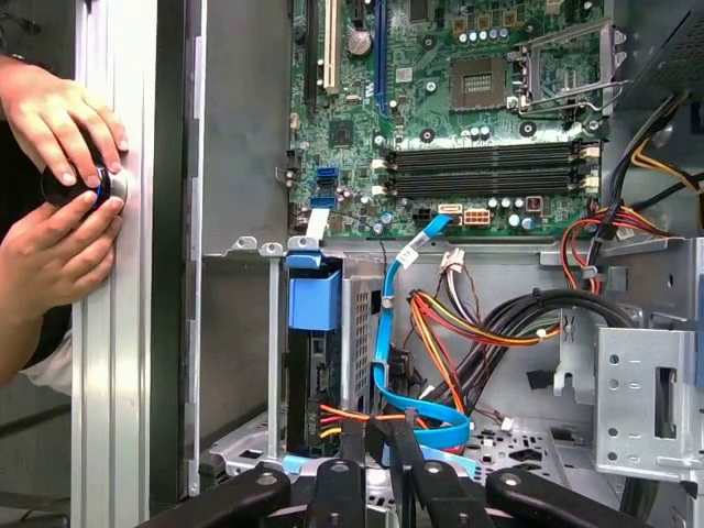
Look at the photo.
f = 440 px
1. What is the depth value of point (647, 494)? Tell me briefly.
Approximately 0.188 m.
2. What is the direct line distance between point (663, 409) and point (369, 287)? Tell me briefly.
Approximately 0.159 m.
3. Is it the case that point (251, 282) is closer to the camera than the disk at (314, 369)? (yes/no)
no
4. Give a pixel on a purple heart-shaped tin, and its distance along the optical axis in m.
This image doesn't seem to have a purple heart-shaped tin in it.
